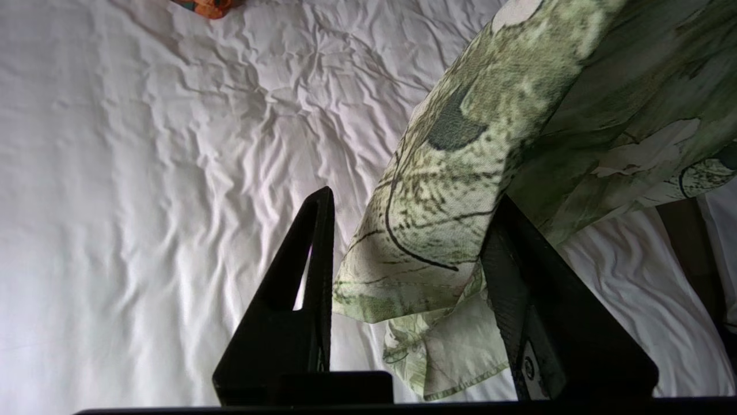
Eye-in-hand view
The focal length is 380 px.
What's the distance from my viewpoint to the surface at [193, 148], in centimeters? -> Maybe 60.8 cm.
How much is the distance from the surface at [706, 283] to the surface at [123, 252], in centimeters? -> 153.8 cm
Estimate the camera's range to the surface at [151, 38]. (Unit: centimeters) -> It's 66.3 cm away.
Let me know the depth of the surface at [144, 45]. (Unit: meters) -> 0.656 m, roughly.
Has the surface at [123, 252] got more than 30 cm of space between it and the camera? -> Yes.
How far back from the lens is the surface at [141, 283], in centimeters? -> 52.4 cm, roughly.
